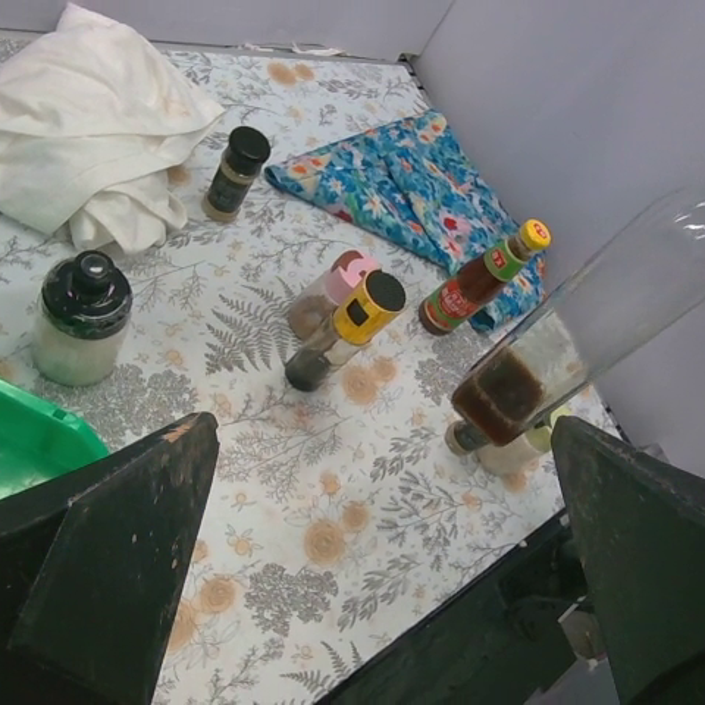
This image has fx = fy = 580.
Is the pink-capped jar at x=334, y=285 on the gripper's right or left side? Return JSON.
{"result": "left"}
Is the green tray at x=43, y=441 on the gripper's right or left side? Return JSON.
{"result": "left"}
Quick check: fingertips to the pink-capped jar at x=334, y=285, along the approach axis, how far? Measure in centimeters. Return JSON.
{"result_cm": 31.7}
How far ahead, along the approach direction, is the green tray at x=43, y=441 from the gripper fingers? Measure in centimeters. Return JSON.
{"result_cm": 13.5}
